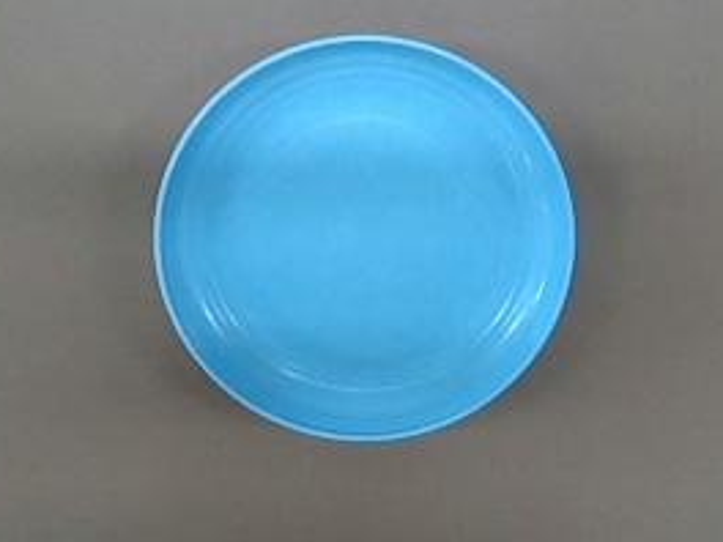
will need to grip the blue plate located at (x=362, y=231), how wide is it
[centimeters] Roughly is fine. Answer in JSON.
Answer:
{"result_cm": 20}
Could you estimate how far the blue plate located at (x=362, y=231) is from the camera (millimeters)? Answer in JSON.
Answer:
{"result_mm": 516}
